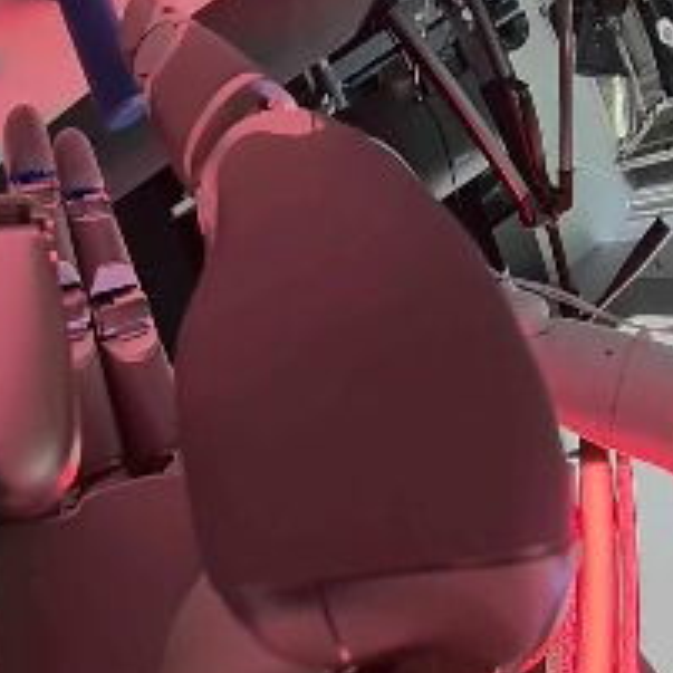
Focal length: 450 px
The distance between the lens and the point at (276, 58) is 15.9 inches.
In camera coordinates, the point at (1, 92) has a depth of 5.1 inches.
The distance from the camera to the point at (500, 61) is 24.6 inches.
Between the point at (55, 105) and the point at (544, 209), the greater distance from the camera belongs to the point at (544, 209).
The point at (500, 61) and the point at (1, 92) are 26.7 inches apart.
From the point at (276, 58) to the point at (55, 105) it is 10.8 inches.
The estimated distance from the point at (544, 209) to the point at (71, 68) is 26.8 inches.
